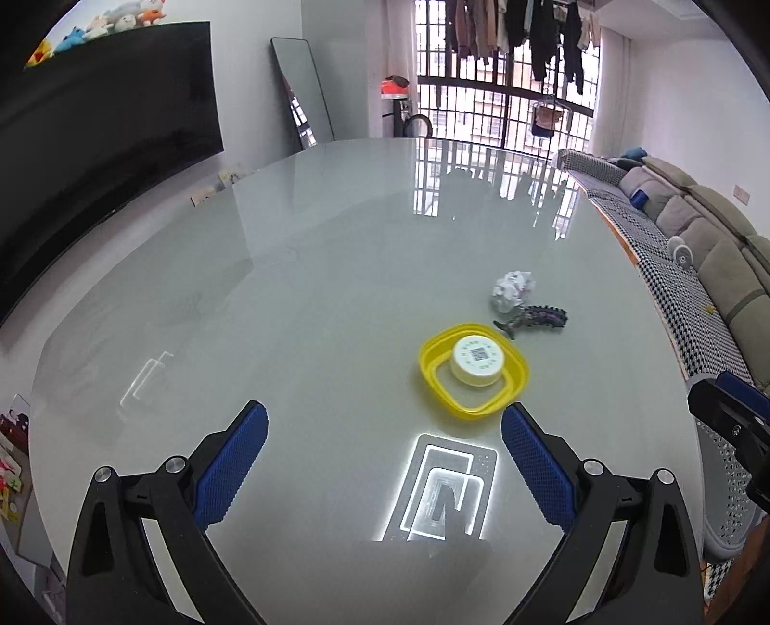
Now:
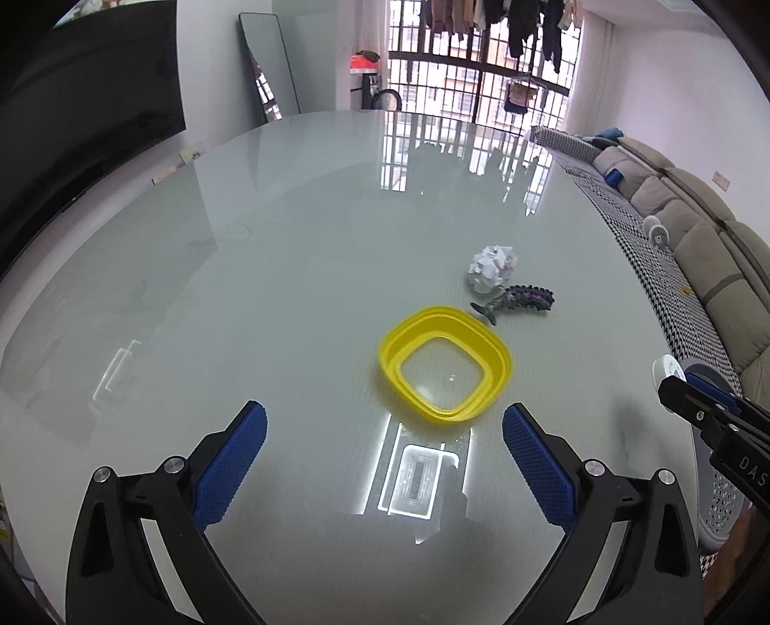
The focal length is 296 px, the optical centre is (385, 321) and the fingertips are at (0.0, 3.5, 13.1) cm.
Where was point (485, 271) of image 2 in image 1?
[506, 293]
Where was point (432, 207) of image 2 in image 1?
[463, 232]
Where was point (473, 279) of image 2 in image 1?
[496, 300]
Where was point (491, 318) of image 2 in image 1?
[511, 333]
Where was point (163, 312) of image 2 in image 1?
[198, 326]
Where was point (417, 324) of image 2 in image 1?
[448, 337]
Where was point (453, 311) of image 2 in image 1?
[479, 327]
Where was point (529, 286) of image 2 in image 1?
[545, 306]
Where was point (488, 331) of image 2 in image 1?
[509, 345]
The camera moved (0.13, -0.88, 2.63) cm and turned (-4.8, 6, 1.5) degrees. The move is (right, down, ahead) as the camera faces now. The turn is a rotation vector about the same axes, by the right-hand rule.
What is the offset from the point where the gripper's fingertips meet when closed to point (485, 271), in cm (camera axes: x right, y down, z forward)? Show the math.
Match in image 1: (506, 293)
Lens distortion: too large to triangulate
Depth by eye ~ 21.5 cm
Right of the camera ~ 7.6 cm
Down from the camera ~ -3.9 cm
From the fingertips = (right, down, depth) - fingertips = (7.6, -3.9, 21.5) - (0.0, 3.5, 13.1) = (7.6, -7.4, 8.4) cm
Is that point where the fingertips would close? no
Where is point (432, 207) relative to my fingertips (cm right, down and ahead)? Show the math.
Match in image 1: (463, 232)
Lens distortion: small
Without the rotation = (463, 232) rotated by (4.8, -6, -1.5) degrees = (430, 205)
Parallax in x = 430 - 432 = -2 px, too small to triangulate
Depth by eye ~ 32.2 cm
Right of the camera ~ 5.4 cm
Down from the camera ~ -13.3 cm
From the fingertips = (right, down, depth) - fingertips = (5.4, -13.3, 32.2) - (0.0, 3.5, 13.1) = (5.4, -16.8, 19.1) cm
Is that point where the fingertips would close? no
